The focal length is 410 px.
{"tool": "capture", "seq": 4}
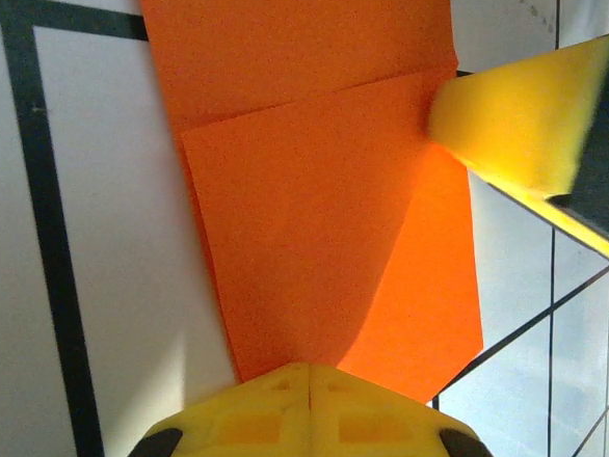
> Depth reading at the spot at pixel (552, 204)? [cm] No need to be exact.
9 cm
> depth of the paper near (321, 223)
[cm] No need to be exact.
10 cm
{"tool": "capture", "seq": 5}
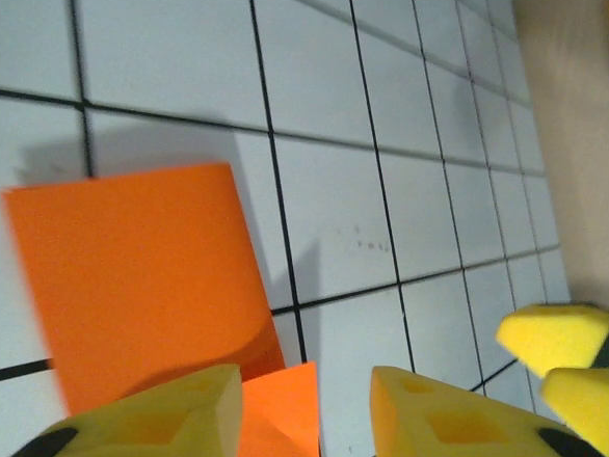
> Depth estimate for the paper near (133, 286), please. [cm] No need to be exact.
17 cm
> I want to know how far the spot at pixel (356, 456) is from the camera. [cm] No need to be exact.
24 cm
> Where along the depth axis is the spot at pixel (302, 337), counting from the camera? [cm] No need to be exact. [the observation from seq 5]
23 cm
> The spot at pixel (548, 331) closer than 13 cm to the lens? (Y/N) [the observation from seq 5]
N
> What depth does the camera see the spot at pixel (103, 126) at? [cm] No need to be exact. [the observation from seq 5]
17 cm
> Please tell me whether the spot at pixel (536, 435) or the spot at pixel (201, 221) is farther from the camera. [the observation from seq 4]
the spot at pixel (536, 435)
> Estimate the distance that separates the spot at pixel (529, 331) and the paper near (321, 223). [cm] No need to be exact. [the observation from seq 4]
14 cm
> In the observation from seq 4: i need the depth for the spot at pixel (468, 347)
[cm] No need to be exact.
14 cm
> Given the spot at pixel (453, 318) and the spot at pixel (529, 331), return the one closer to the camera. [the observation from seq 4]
the spot at pixel (453, 318)
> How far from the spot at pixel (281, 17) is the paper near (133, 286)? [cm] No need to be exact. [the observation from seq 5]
19 cm
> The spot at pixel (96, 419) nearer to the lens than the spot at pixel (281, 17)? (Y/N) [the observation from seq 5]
Y
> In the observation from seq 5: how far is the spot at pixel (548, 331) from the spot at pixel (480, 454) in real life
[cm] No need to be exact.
21 cm
